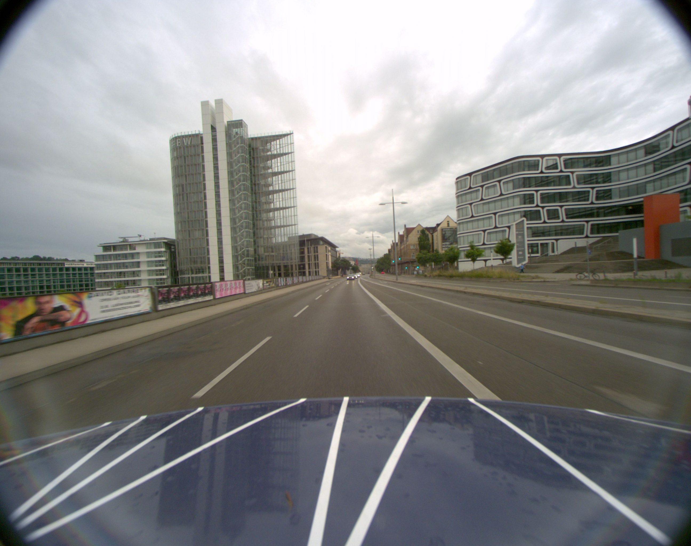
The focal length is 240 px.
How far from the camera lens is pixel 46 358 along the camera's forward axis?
199 inches

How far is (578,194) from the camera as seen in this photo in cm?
5486

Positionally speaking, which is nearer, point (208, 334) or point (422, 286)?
point (208, 334)

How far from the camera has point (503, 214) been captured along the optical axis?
179 feet

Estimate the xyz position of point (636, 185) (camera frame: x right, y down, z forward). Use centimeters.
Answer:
(5818, -1800, 4868)

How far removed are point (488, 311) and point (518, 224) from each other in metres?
44.7

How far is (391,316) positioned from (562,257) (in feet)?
155

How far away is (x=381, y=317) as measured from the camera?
869cm

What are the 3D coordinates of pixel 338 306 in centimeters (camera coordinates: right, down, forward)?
(-40, 154, 1199)

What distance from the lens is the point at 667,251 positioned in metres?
30.6

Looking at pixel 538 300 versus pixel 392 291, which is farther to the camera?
pixel 392 291

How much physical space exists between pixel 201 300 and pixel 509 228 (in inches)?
2403

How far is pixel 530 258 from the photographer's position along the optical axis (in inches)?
1886

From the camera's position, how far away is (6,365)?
4.72 metres

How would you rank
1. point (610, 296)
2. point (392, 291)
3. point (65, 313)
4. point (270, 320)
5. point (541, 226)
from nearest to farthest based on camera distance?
point (65, 313) < point (270, 320) < point (610, 296) < point (392, 291) < point (541, 226)

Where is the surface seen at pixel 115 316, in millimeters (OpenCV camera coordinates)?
(-6797, 1201, 7113)

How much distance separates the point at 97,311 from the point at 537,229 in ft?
240

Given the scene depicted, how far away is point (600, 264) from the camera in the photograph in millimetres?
30994

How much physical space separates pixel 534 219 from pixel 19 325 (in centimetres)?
6698

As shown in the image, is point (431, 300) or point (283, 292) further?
point (283, 292)

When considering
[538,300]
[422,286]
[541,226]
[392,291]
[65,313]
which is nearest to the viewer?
[65,313]

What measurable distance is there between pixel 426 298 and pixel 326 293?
8831 mm

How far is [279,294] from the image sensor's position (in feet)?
62.3
